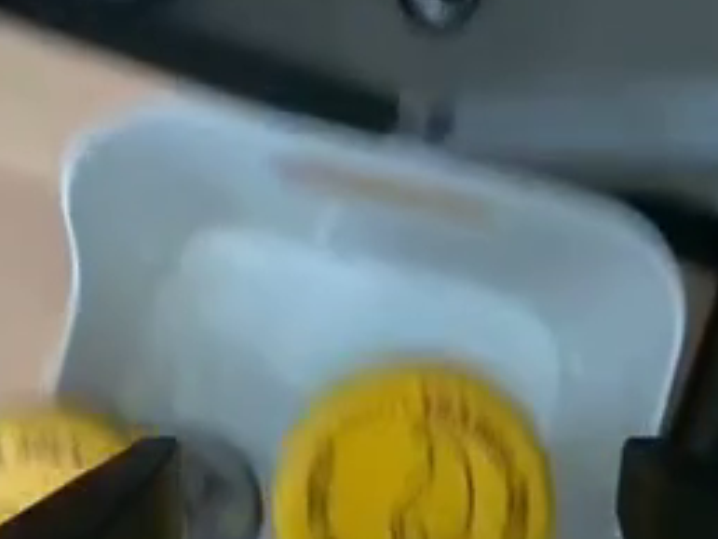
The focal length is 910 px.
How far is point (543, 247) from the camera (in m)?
0.217
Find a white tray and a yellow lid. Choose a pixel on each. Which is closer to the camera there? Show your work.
White tray: pixel (300, 252), depth: about 27.0 cm
Yellow lid: pixel (412, 487), depth: about 15.5 cm
Comparison: 15.5 < 27.0
Closer to the camera: yellow lid
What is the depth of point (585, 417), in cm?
23.3
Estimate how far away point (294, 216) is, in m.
0.251
